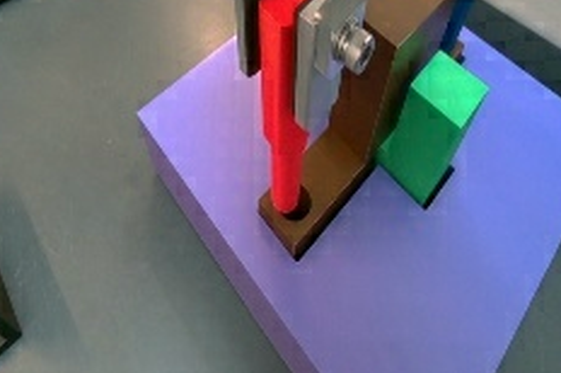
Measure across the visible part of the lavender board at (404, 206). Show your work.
Physical span ≈ 24.1 cm
Edges: (251, 312), (558, 100)
Span in pixels = √((558 - 251)² + (312 - 100)²) = 373 px
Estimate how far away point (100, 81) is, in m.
0.342
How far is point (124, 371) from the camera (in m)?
0.235
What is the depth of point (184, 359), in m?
0.239
